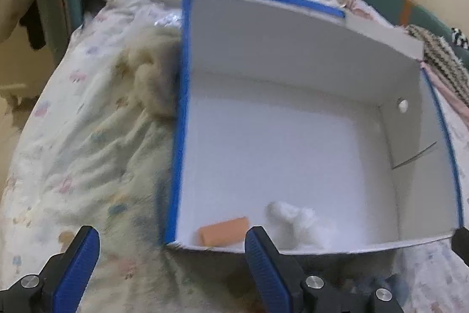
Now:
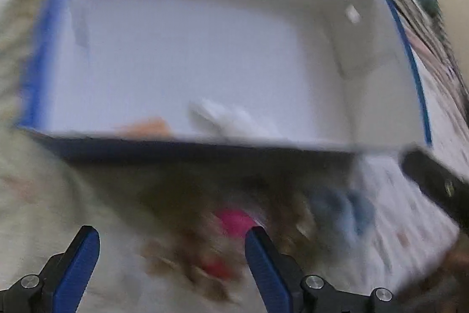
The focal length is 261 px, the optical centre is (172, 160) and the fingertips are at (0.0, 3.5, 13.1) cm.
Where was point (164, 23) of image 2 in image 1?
[248, 128]
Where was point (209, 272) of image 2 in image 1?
out of view
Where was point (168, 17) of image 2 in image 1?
[250, 122]
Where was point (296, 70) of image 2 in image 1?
[353, 168]
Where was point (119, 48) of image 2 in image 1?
[211, 152]
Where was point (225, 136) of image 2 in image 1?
[294, 235]
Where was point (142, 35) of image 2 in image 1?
[230, 140]
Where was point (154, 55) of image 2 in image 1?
[240, 161]
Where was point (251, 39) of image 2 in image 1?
[317, 141]
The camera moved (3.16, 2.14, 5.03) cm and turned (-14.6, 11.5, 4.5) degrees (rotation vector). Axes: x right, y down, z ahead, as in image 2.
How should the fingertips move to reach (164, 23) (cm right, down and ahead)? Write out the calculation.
In image 1: (248, 128)
Lens distortion: too large to triangulate
Depth ≈ 24.1 cm
Right of the camera ≈ -0.7 cm
Down from the camera ≈ -14.0 cm
Offset = (right, down, depth) − fingertips = (-0.7, -14.0, 24.1) − (0.0, 3.5, 13.1) = (-0.7, -17.5, 11.0) cm
Between the fingers? no
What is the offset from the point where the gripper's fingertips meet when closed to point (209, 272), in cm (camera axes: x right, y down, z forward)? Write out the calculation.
In image 1: out of view, so can't triangulate
Depth ≈ 16.5 cm
Right of the camera ≈ 2.6 cm
Down from the camera ≈ 7.7 cm
Offset = (right, down, depth) − fingertips = (2.6, 7.7, 16.5) − (0.0, 3.5, 13.1) = (2.6, 4.2, 3.4) cm
Between the fingers? no
